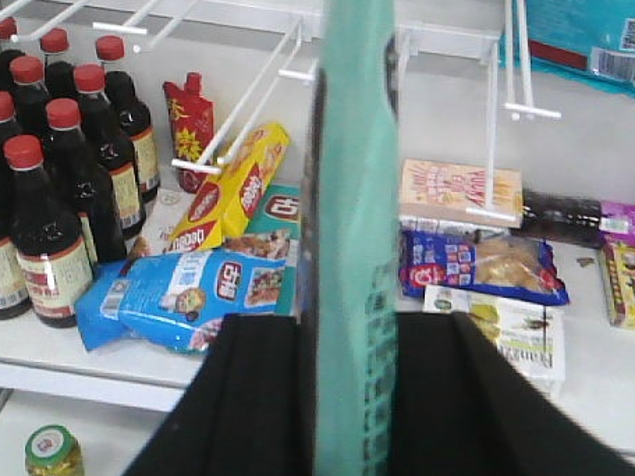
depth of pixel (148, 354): 73.4 cm
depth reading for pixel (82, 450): 92.9 cm
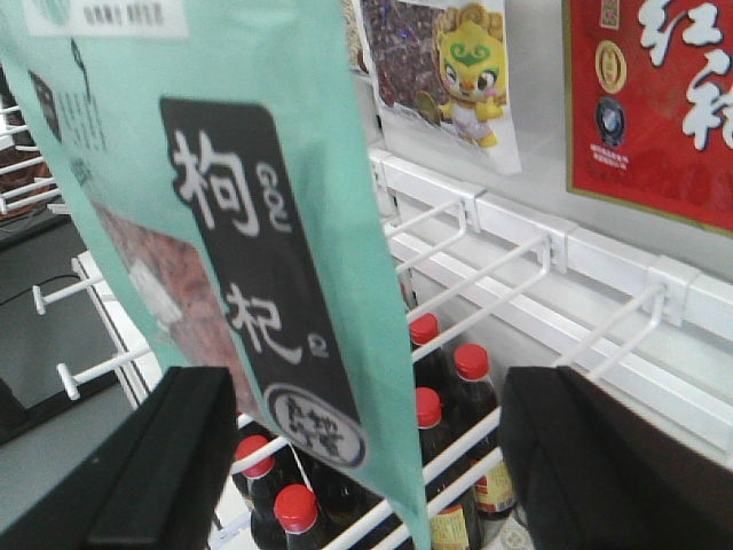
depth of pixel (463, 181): 50.5 cm
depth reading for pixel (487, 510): 61.2 cm
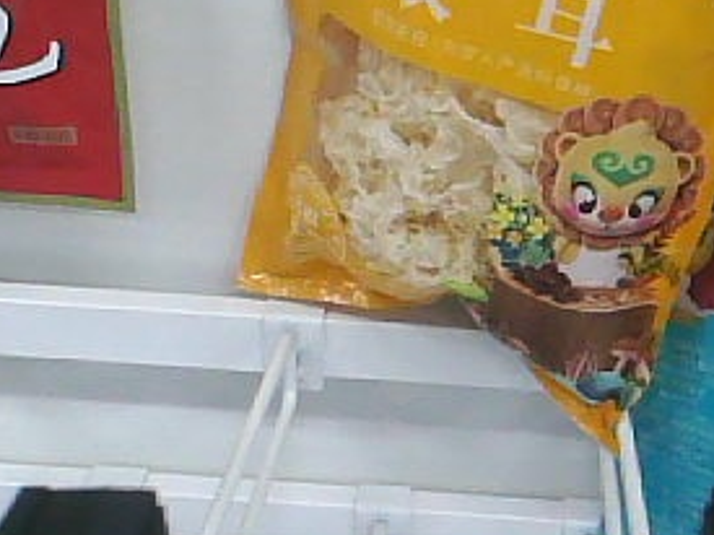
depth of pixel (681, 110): 41.4 cm
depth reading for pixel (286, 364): 54.8 cm
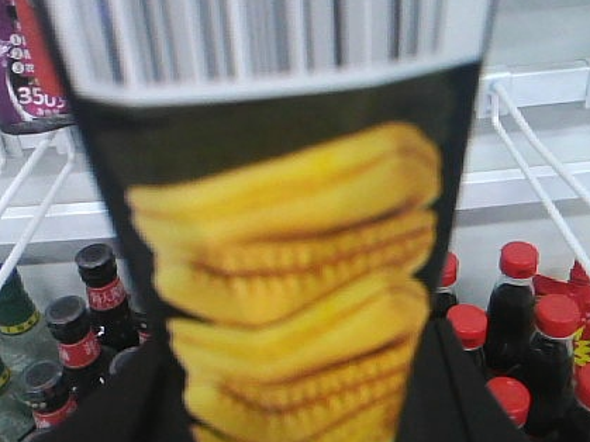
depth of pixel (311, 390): 7.4 cm
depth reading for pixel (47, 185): 59.1 cm
